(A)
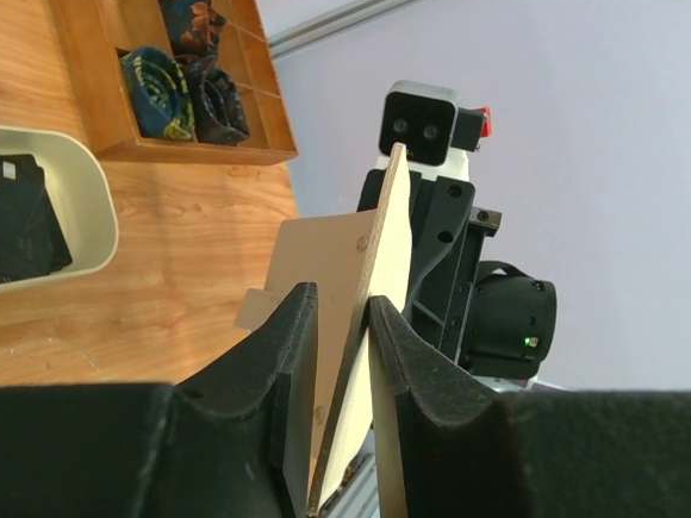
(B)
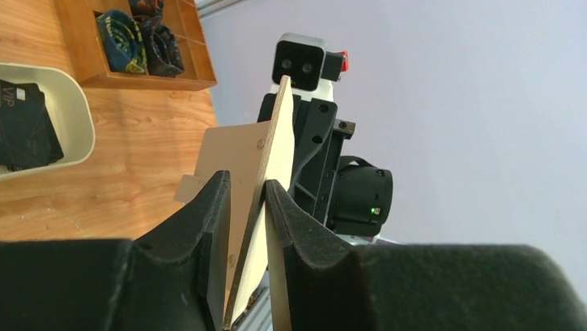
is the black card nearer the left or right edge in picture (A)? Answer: Left
